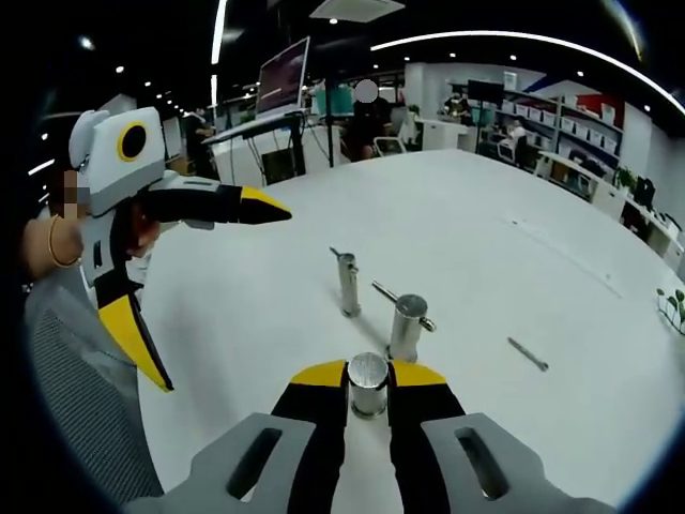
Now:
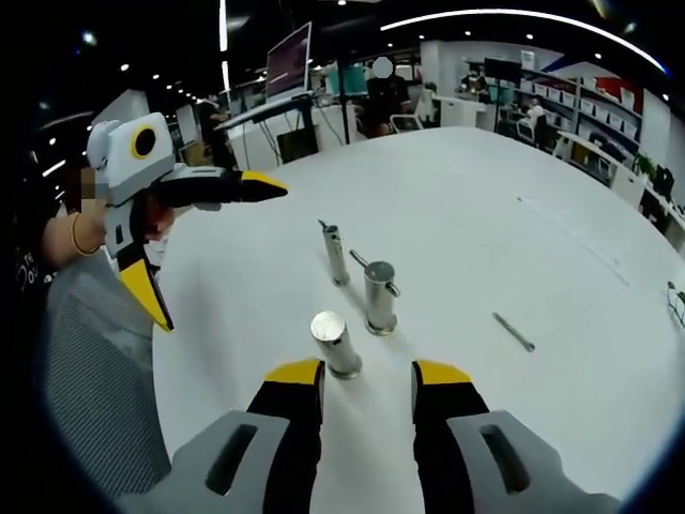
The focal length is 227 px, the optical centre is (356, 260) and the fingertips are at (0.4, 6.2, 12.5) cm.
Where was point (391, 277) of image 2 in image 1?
[424, 312]
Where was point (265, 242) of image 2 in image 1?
[264, 268]
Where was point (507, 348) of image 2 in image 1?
[522, 370]
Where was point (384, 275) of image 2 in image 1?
[417, 310]
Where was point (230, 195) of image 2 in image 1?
[226, 214]
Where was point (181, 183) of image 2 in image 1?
[171, 195]
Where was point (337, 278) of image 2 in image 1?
[347, 310]
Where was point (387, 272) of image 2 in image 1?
[420, 306]
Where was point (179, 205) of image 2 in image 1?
[167, 219]
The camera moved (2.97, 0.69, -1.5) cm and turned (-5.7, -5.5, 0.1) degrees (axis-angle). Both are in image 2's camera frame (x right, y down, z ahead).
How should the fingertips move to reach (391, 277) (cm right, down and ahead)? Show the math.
Same point in image 1: (424, 312)
Lens distortion: small
With the camera's turn undone = (424, 312) rotated by (5.7, 5.5, -0.1) degrees = (447, 290)
Shift in x = 447 - 391 = 56 px
Pixels from centre = 447 - 356 = 91 px
Depth = (focal length * move right - pixels from centre * move ahead) / shift = (227 * 2.97 - 91 * (-1.5)) / 56 = (674.19 - (-136.5)) / 56 = 810.69 / 56 = 14.5 cm
Right of the camera = (x - centre x) * depth / focal length = (391 - 356) * 14.5 / 227 = 2.2 cm
Down from the camera = (y - centre y) * depth / focal length = (277 - 260) * 14.5 / 227 = 1.1 cm
Offset = (right, down, depth) - fingertips = (2.2, 1.1, 14.5) - (0.4, 6.2, 12.5) = (1.8, -5.1, 2.0) cm
If I closed now, would that point be between the fingertips? no
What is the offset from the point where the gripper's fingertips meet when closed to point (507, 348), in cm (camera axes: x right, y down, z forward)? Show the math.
Same point in image 1: (522, 370)
Lens distortion: too large to triangulate
Depth: about 14.8 cm
Right of the camera: about 12.6 cm
Down from the camera: about 7.3 cm
Offset = (right, down, depth) - fingertips = (12.6, 7.3, 14.8) - (0.4, 6.2, 12.5) = (12.2, 1.1, 2.3) cm
If I closed now, would that point be between the fingertips? no
